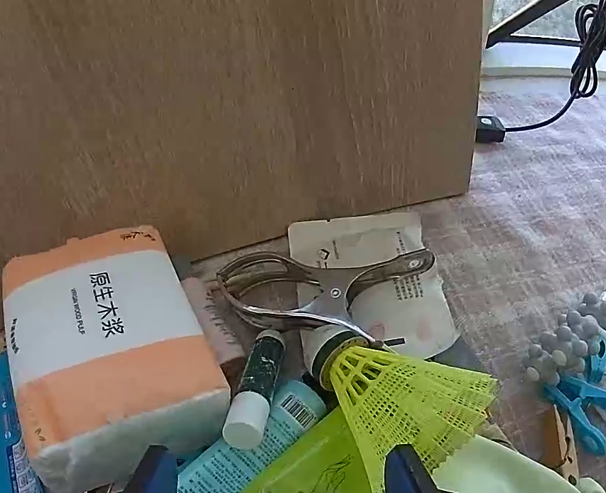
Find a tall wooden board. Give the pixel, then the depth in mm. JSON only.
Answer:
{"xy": [111, 70], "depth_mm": 166}

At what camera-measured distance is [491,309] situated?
8.68 inches

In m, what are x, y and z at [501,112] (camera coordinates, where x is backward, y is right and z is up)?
(-0.329, 0.164, 0.119)

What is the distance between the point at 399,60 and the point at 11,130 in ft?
0.607

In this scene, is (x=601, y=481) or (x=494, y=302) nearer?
(x=601, y=481)

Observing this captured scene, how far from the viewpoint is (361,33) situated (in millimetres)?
188

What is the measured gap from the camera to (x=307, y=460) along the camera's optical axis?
15.4 cm

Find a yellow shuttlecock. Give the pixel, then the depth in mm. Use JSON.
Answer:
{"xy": [403, 397], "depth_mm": 152}

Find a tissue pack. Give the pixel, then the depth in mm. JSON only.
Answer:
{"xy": [104, 340], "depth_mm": 149}

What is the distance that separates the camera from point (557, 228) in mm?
253

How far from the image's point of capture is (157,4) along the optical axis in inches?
6.12

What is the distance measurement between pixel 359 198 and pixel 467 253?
70 millimetres

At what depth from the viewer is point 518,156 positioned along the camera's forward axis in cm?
29.5

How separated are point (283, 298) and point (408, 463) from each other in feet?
0.412

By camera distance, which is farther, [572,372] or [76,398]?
[572,372]

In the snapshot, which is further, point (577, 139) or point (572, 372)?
point (577, 139)

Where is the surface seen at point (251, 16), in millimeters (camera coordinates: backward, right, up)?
(-171, -20, 101)

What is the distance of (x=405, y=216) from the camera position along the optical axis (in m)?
0.243

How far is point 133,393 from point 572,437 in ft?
0.635

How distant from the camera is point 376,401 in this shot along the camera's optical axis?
0.153 metres
